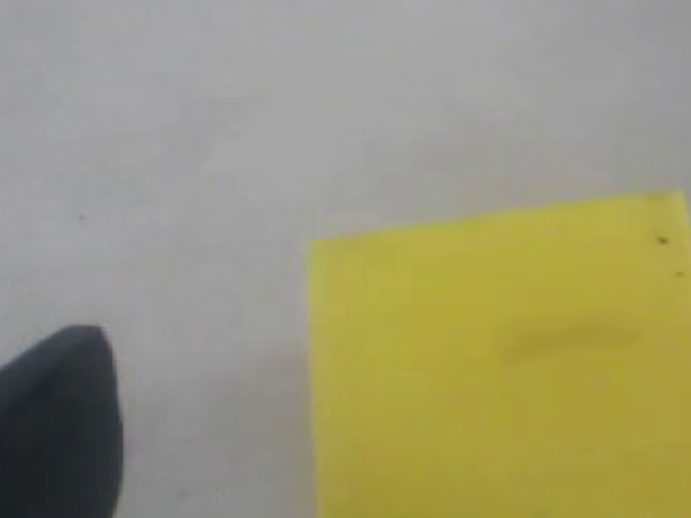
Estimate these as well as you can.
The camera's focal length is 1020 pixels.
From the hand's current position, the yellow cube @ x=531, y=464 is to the right.
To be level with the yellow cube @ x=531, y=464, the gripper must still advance 2.1 cm.
